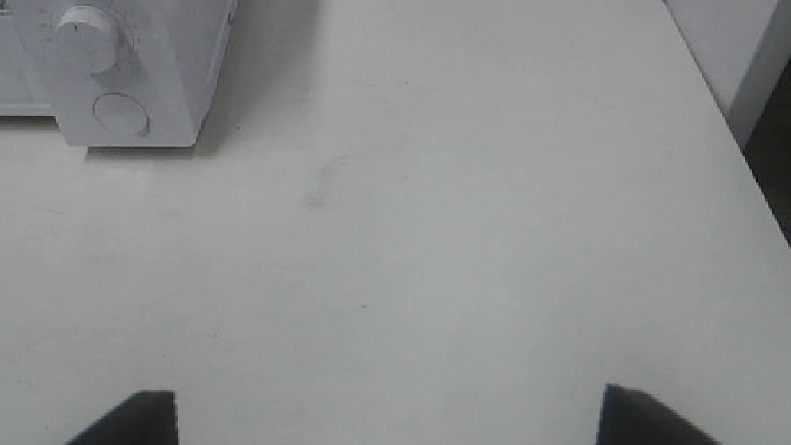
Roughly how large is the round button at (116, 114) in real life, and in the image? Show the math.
True size ≈ 3.5 cm
Opposite edges: (94, 114), (146, 114)
Size in the image = 146 − 94 = 52 px
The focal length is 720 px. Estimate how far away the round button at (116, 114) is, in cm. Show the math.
Depth = focal length × true size ÷ size in the image = 720 × 3.5 ÷ 52 = 48.5 cm
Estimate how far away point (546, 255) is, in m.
0.47
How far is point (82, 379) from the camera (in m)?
0.41
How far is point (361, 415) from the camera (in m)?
0.40
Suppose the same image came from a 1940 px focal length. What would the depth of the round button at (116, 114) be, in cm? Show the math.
Depth = focal length × true size ÷ size in the image = 1940 × 3.5 ÷ 52 = 130.6 cm
